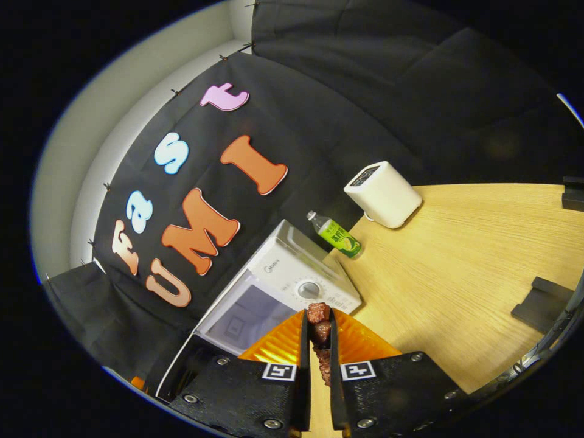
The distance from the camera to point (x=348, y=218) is 33 in.
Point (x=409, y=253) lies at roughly 14 in from the camera.
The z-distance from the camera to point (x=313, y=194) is 33 in.
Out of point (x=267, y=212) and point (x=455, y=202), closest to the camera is point (x=455, y=202).
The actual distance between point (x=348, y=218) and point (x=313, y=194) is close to 8 in.
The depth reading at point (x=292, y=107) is 31 in.
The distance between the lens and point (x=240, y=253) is 36 in.
